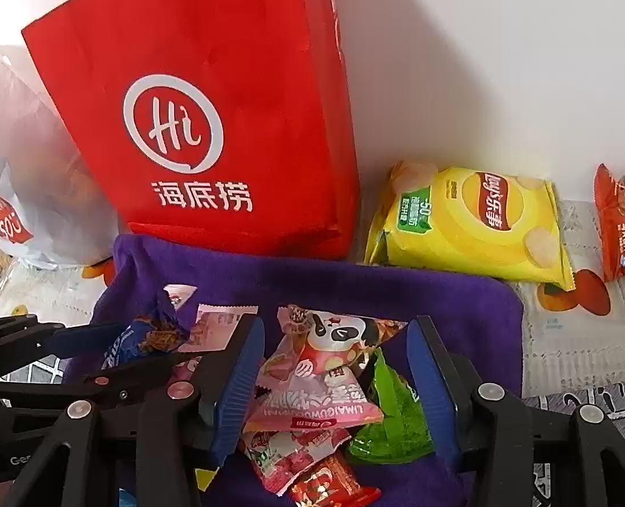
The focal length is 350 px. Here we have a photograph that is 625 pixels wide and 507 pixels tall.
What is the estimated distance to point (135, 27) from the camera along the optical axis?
0.16 meters

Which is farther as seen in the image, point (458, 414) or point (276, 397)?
point (276, 397)

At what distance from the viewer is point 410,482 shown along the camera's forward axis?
18.6cm

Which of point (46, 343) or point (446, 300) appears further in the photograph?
point (446, 300)

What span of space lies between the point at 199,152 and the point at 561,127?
1.061 feet

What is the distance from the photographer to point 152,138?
0.763 ft

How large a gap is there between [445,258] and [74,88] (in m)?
0.32

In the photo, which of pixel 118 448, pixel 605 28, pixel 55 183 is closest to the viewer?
pixel 118 448

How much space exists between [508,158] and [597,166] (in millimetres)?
115

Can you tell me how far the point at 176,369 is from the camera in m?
0.19

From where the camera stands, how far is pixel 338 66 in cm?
22.4

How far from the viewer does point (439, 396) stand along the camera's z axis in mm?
82

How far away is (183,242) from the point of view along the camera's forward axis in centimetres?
31.8

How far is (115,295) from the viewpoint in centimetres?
29.2

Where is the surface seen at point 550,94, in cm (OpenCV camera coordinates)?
(21.2, -14.1, 24.1)

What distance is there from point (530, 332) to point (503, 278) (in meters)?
0.05

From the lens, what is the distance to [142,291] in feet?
1.00

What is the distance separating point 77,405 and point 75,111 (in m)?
0.25

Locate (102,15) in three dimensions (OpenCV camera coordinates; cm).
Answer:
(-13.4, -14.3, 15.3)

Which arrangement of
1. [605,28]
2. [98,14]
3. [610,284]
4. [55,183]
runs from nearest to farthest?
[98,14], [605,28], [610,284], [55,183]

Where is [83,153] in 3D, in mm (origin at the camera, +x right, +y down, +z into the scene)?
(-205, -84, 257)

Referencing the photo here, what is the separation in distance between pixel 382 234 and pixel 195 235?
0.540ft

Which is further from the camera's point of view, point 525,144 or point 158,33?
point 525,144
